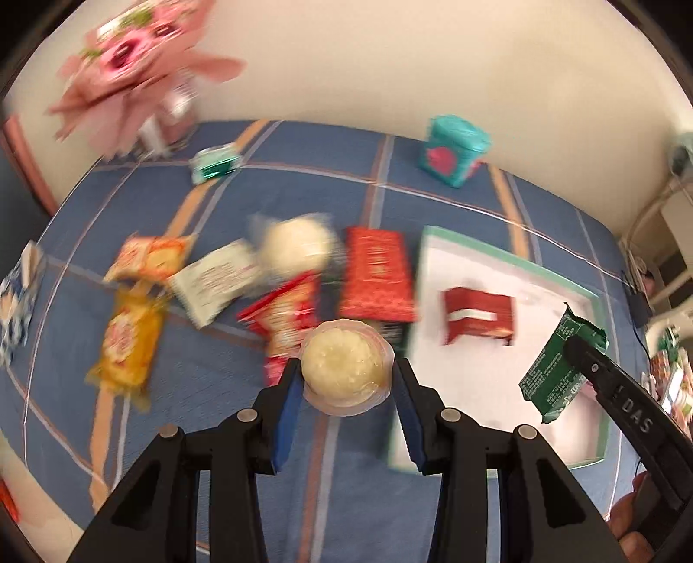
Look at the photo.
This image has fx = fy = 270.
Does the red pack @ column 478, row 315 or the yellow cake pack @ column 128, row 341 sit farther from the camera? The red pack.
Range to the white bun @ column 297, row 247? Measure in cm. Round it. About 22 centimeters.
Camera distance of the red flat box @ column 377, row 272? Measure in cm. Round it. About 23 centimeters.
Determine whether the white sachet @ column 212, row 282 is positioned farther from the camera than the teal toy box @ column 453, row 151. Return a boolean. False
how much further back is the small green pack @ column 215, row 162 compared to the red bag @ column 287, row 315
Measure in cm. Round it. About 10 centimeters.
